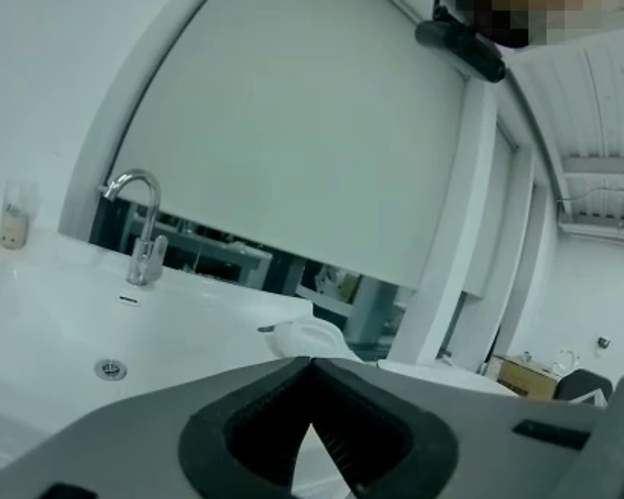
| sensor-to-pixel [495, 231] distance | 169 centimetres |
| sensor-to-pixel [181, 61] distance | 58 centimetres |
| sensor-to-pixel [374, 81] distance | 90 centimetres |
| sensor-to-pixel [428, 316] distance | 116 centimetres |
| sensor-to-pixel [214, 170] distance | 71 centimetres |
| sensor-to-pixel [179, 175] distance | 66 centimetres |
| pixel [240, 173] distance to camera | 75 centimetres |
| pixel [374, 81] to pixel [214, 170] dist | 82 centimetres |
